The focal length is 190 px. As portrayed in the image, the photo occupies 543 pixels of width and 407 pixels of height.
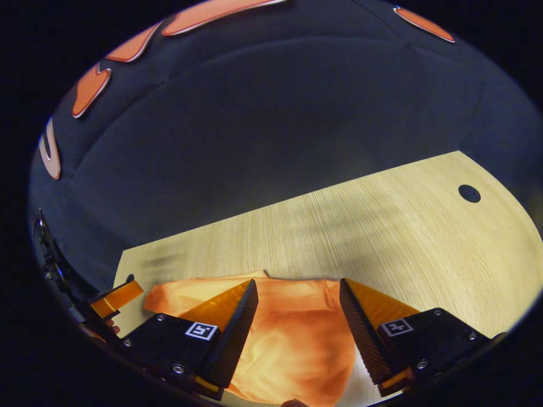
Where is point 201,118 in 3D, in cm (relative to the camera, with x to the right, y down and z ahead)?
(-9.0, -12.0, 19.2)

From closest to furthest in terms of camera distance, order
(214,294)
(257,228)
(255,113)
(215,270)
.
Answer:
(255,113)
(214,294)
(215,270)
(257,228)

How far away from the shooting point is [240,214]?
35.6 centimetres

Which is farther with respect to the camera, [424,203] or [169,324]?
[424,203]

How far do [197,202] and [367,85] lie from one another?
1.130 ft

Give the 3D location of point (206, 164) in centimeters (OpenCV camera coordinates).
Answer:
(-9.7, -6.6, 25.2)

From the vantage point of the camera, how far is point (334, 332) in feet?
0.466

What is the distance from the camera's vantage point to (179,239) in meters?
0.369

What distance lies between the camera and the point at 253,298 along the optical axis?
0.128 meters

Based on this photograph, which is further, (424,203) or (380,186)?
(380,186)

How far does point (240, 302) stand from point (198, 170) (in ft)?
0.722

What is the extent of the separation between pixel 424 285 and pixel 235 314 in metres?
0.217

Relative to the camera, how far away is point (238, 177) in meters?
0.282

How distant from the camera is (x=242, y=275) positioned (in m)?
0.248

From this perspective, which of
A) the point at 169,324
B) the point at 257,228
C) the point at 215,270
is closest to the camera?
the point at 169,324

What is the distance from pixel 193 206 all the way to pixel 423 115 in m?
0.459

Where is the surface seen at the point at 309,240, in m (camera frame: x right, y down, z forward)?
(0.055, 0.062, 0.260)

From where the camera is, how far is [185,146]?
221mm

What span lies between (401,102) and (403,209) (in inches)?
7.76

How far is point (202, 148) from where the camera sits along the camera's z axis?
23.0 cm

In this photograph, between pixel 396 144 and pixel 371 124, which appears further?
pixel 396 144

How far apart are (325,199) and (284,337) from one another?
0.255m

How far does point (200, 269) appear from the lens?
28.8cm
